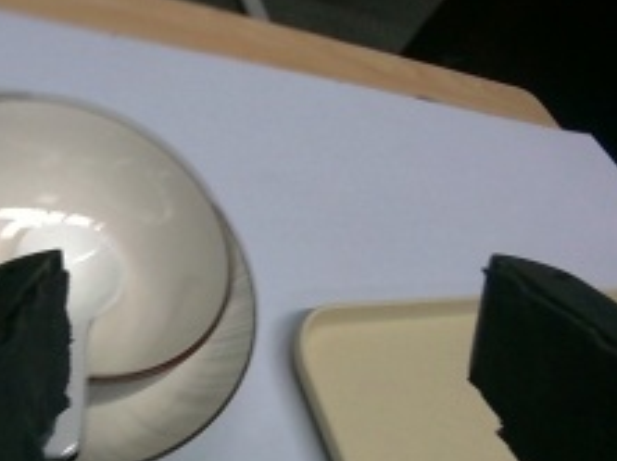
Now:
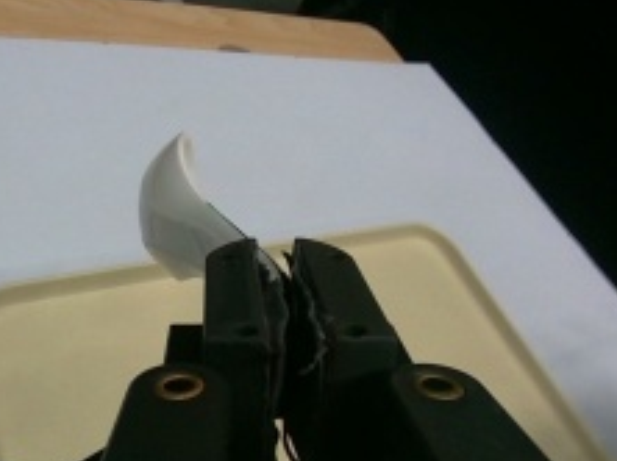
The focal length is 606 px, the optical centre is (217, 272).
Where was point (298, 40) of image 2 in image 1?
[475, 97]
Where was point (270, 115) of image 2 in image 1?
[479, 168]
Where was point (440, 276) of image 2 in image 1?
out of view
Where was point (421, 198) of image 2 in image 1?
[612, 264]
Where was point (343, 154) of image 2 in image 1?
[542, 213]
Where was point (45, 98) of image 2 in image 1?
[306, 129]
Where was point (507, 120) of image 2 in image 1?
hidden
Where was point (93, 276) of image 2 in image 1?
[389, 306]
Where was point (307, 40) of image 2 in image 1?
[482, 98]
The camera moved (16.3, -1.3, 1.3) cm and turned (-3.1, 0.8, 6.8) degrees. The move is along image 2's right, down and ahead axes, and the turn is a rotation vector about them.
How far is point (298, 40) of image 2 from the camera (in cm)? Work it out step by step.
In image 1: (475, 97)
Lens distortion: small
Without the rotation = (475, 97) rotated by (3.1, -0.8, -6.8) degrees = (445, 33)
Parallax in x = 445 - 298 = 147 px
Pixels from centre = 445 - 217 = 228 px
Depth = (focal length · move right - pixels from centre · move ahead) / parallax = (606 · 16.3 - 228 · 1.3) / 147 = (9877.8 - 296.4) / 147 = 9581.4 / 147 = 65.2 cm
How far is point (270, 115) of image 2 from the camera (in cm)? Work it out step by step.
In image 1: (479, 168)
Lens distortion: small
Without the rotation = (479, 168) rotated by (3.1, -0.8, -6.8) degrees = (456, 105)
Parallax in x = 456 - 270 = 186 px
Pixels from centre = 456 - 217 = 239 px
Depth = (focal length · move right - pixels from centre · move ahead) / parallax = (606 · 16.3 - 239 · 1.3) / 186 = (9877.8 - 310.7) / 186 = 9567.1 / 186 = 51.4 cm
